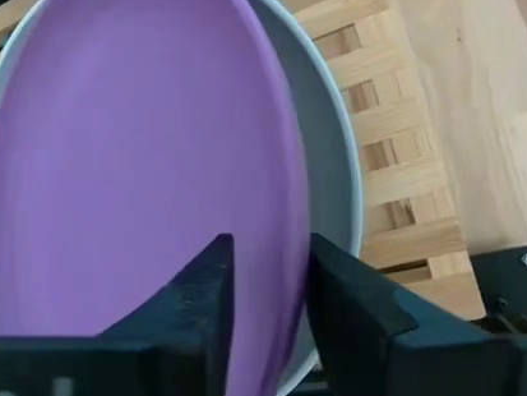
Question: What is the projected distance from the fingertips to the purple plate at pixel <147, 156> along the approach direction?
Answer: I'd say 5.8 cm.

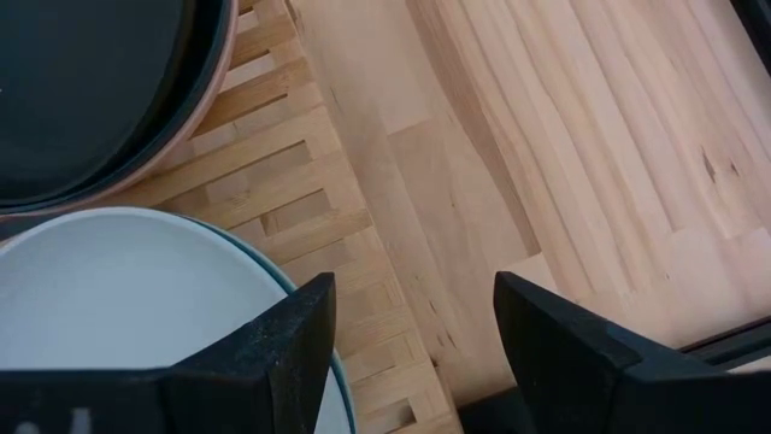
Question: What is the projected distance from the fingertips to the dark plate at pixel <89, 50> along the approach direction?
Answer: I'd say 10.4 cm.

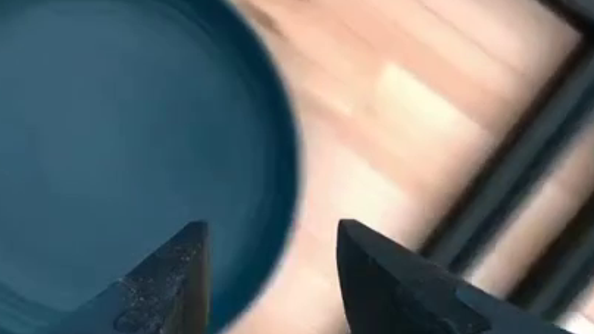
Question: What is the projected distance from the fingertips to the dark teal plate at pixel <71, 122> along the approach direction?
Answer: I'd say 12.8 cm.

